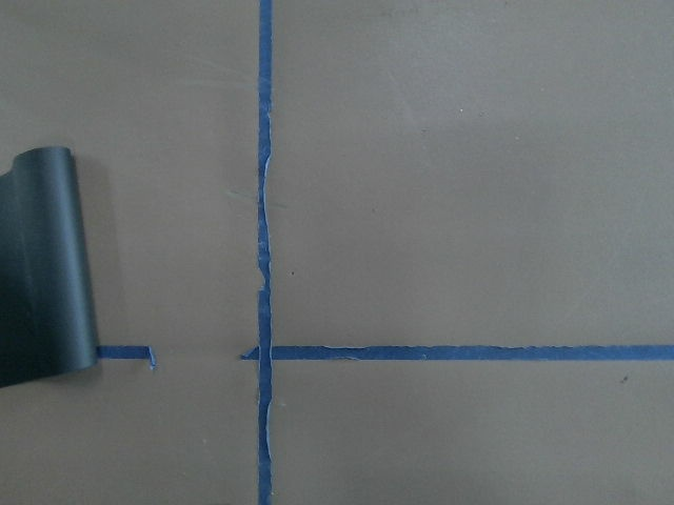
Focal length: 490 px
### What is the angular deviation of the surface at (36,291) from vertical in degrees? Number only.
67

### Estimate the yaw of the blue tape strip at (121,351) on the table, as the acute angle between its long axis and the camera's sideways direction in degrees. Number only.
8

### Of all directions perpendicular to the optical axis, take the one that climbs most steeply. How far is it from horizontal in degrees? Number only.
9

